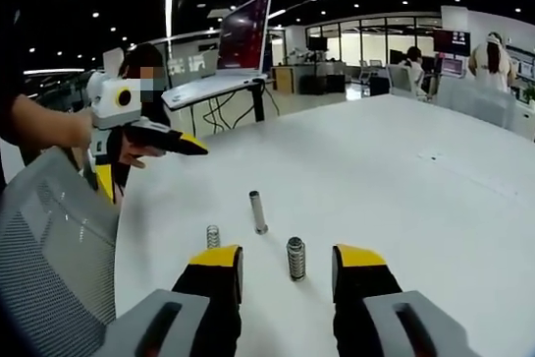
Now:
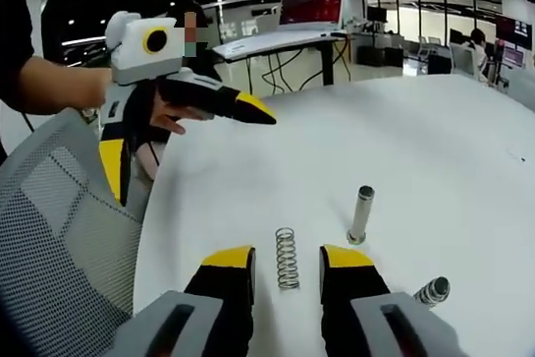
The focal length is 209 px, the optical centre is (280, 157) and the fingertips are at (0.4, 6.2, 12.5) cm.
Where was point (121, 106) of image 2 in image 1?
[104, 144]
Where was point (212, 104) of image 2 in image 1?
[164, 143]
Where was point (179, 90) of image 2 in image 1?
[140, 134]
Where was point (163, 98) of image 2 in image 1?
[129, 140]
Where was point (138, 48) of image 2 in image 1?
[112, 103]
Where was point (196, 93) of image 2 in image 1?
[152, 136]
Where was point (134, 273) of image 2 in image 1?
[113, 285]
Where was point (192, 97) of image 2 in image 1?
[150, 139]
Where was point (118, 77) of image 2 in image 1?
[98, 123]
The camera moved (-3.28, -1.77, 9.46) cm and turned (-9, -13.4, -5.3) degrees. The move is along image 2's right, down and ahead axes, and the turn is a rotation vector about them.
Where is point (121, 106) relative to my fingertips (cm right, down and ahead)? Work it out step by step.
In image 1: (104, 144)
Lens distortion: too large to triangulate
Estimated depth ~ 13.5 cm
Right of the camera ~ -13.5 cm
Down from the camera ~ -4.3 cm
From the fingertips = (right, down, depth) - fingertips = (-13.5, -4.3, 13.5) - (0.4, 6.2, 12.5) = (-13.9, -10.5, 1.0) cm
Between the fingers? no
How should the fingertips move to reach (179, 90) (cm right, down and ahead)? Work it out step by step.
In image 1: (140, 134)
Lens distortion: too large to triangulate
Estimated depth ~ 19.6 cm
Right of the camera ~ -10.8 cm
Down from the camera ~ -7.0 cm
From the fingertips = (right, down, depth) - fingertips = (-10.8, -7.0, 19.6) - (0.4, 6.2, 12.5) = (-11.2, -13.2, 7.1) cm
Between the fingers? no
